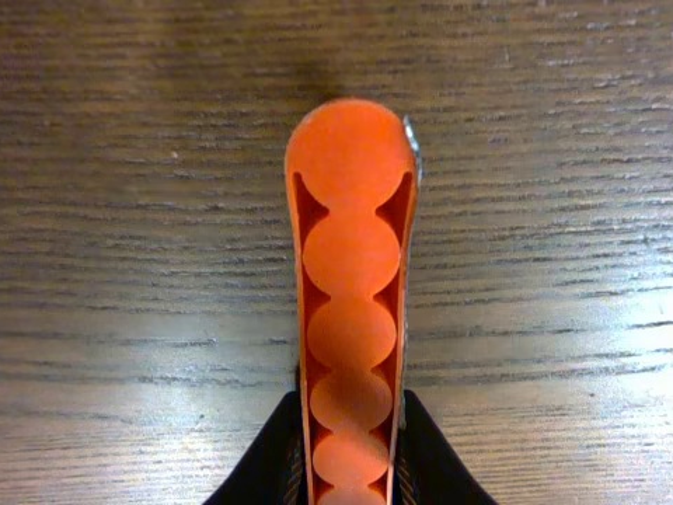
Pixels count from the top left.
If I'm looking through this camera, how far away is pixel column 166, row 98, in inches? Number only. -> 2.9
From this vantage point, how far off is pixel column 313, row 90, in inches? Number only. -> 2.8
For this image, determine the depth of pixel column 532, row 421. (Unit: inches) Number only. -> 3.8
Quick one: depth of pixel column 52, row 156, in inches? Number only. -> 3.0
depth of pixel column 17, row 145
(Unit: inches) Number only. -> 3.0
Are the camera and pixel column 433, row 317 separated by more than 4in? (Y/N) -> N
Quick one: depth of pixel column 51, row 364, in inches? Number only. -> 3.7
